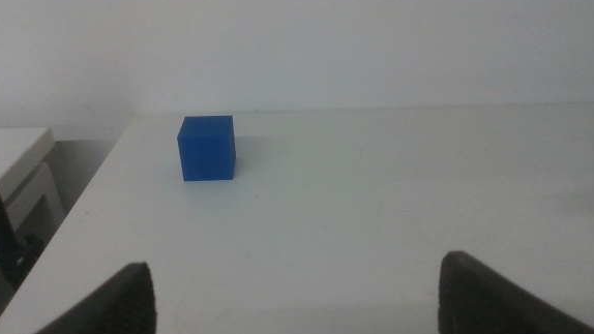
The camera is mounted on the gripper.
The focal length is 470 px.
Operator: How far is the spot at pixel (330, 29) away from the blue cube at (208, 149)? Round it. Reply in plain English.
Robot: Around 24 cm.
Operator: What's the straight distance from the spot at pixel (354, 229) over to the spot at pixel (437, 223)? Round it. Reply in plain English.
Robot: The distance is about 7 cm.
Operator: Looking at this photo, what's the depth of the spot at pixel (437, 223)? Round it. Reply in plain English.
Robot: 42 cm or so.
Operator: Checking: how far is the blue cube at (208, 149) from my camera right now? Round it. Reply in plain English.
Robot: 47 cm from the camera.
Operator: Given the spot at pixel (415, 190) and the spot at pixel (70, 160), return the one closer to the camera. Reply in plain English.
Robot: The spot at pixel (415, 190) is closest.
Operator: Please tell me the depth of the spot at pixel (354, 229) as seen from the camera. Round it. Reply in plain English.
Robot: The spot at pixel (354, 229) sits about 41 cm away.
